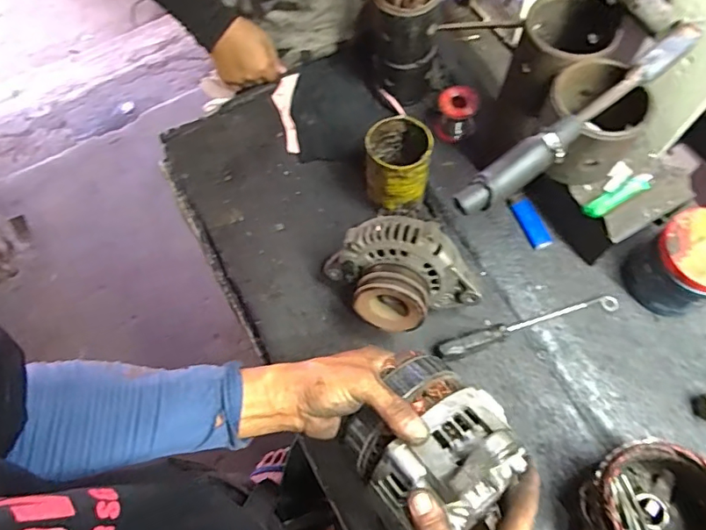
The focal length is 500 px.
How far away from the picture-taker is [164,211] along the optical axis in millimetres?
1727

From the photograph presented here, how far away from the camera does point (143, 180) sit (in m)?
1.77

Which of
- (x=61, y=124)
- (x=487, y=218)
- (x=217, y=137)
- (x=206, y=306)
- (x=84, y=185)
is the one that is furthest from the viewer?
(x=61, y=124)

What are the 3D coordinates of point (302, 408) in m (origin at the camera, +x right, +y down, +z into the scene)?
(-0.042, 0.120, 0.421)

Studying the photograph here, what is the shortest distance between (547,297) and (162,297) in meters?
1.33

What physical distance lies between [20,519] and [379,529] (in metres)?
0.38

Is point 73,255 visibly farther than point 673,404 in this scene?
Yes

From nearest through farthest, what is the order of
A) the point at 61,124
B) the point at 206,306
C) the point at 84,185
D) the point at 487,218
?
the point at 487,218 → the point at 206,306 → the point at 84,185 → the point at 61,124

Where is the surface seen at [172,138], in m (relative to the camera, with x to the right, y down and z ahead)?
(-0.265, -0.187, 0.742)

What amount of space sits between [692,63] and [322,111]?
1.717 ft

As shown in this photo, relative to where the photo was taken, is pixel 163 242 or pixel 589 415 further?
pixel 163 242

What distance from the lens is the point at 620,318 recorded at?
60.9 centimetres

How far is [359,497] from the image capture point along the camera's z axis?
536 millimetres

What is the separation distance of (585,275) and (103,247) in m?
1.58

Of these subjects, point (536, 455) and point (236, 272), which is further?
point (236, 272)

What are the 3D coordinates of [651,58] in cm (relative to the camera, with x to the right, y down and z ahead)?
(25.9, -17.9, 43.7)

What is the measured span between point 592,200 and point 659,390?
0.755 feet

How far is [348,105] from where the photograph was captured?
0.75 meters

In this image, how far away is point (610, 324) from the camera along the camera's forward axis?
1.990ft

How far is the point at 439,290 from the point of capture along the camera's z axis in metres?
0.57

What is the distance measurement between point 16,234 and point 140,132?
54.6 cm

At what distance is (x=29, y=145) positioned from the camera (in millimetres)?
2235

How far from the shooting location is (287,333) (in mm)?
639
